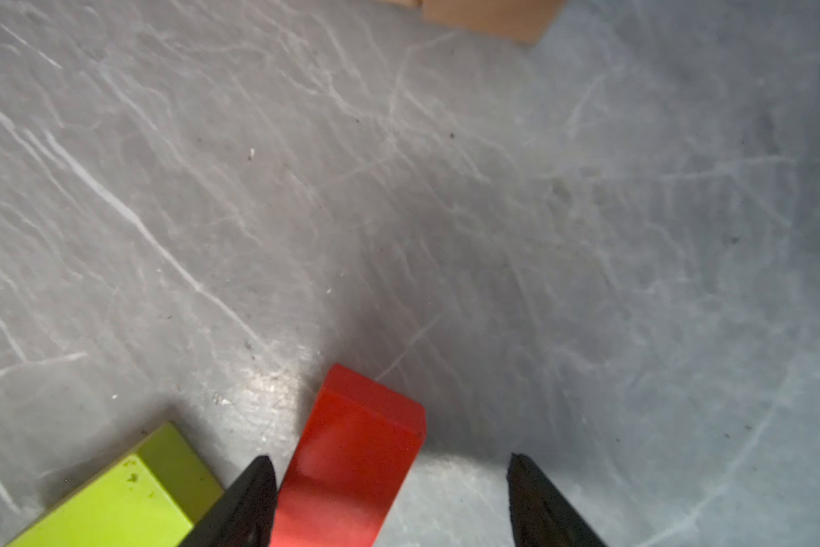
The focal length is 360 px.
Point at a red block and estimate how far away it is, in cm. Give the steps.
Position in the image: (362, 438)
Opposite edges: (288, 468), (386, 515)
Apparent span = √((386 − 288)² + (515 − 468)²) = 109 px
True span ≈ 2.8 cm
Depth = focal length × true span / apparent span = 360 × 2.8 / 109 = 9.2 cm
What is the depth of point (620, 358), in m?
0.100
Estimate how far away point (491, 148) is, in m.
0.093
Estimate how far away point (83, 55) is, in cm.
9.6
